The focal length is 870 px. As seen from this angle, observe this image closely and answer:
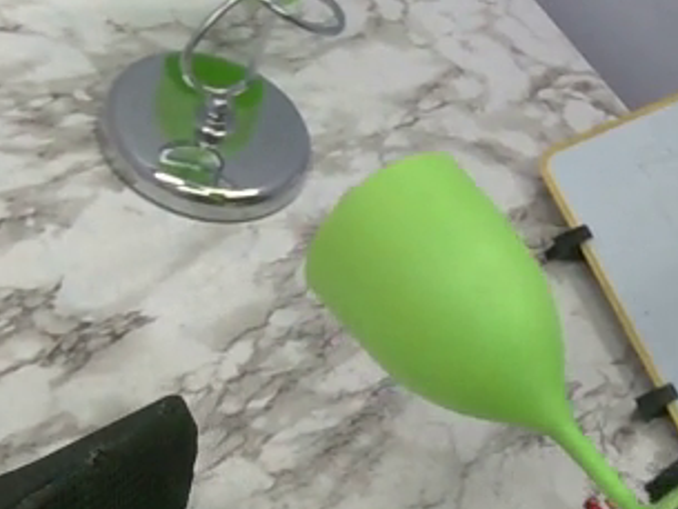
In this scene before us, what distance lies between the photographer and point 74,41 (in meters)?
0.676

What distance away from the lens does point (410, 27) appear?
2.712 feet

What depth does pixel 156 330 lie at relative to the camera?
55.2 centimetres

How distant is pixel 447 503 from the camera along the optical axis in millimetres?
540

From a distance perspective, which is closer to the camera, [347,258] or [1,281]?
[347,258]

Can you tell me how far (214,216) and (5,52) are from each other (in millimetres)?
185

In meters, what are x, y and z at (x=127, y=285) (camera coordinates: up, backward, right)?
(-0.020, -0.565, -0.128)

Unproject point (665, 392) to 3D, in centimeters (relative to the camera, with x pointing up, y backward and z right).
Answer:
(-10.1, -61.2, 24.0)

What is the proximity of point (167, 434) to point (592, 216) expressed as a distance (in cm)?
60.5

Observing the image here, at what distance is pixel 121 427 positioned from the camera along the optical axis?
12.9 centimetres

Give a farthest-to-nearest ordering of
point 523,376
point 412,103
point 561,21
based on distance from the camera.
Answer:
point 561,21, point 412,103, point 523,376

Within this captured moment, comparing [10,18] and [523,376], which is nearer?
[523,376]

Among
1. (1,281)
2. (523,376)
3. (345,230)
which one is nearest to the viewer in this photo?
(523,376)

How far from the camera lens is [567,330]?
0.663 metres

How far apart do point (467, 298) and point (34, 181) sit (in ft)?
1.199

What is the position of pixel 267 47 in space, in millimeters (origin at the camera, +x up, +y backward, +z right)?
(168, -743, -55)

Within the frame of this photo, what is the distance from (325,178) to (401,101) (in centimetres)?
13.0

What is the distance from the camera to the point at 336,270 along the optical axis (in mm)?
350

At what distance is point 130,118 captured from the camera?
0.623 meters

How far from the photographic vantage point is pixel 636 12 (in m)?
0.893

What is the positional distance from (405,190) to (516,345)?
0.243 ft

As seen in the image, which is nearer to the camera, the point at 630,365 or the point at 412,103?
the point at 630,365

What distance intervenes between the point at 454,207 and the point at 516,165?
0.443 meters
